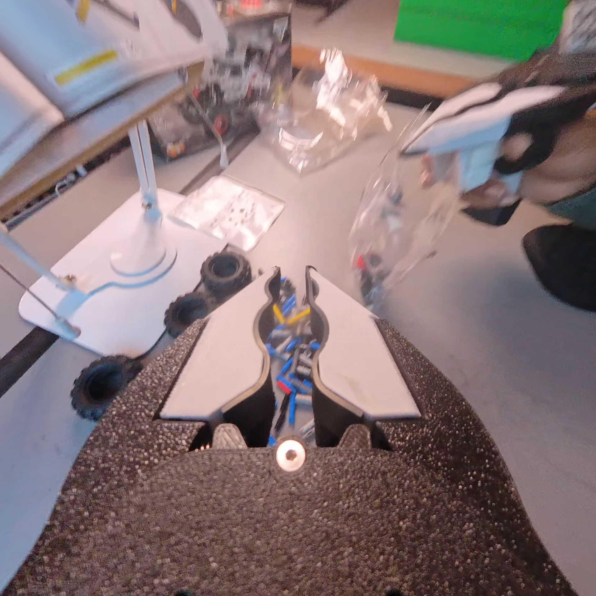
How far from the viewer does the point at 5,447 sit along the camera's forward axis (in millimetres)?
209

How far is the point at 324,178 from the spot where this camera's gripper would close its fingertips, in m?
0.30

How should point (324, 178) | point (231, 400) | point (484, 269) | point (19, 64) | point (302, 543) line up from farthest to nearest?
point (324, 178) → point (484, 269) → point (19, 64) → point (231, 400) → point (302, 543)

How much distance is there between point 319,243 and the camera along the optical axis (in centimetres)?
32.8

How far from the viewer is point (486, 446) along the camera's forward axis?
0.06 m

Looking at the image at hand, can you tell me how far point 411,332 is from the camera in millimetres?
268

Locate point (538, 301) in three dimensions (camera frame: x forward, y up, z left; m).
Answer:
(0.289, -0.004, -0.278)

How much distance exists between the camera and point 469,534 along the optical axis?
4.2 cm

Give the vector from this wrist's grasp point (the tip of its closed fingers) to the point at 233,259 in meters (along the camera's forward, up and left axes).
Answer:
(0.134, 0.029, 0.073)

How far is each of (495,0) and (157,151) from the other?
640 mm

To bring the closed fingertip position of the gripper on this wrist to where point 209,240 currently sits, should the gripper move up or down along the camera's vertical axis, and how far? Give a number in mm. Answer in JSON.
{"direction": "up", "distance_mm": 60}

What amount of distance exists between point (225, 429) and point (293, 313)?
212 mm

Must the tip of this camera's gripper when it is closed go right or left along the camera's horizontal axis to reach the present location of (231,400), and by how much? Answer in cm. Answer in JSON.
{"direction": "left", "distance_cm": 1.8}

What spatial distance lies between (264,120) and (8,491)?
0.52 m

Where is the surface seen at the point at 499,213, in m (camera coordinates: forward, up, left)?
(0.248, 0.084, -0.200)

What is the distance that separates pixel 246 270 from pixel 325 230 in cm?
12.9

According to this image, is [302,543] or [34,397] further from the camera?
[34,397]

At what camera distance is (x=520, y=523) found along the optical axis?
0.05 m

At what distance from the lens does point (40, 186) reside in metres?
0.15

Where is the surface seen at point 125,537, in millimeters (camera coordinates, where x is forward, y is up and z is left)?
(41, -40, 28)

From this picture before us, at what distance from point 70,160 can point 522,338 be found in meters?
0.42

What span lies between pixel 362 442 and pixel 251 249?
28.9cm

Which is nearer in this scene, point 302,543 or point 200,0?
point 302,543

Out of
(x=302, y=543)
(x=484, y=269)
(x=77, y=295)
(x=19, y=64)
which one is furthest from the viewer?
(x=484, y=269)

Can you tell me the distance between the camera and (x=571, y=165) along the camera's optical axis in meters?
0.21

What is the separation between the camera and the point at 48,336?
0.26 m

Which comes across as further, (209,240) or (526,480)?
(209,240)
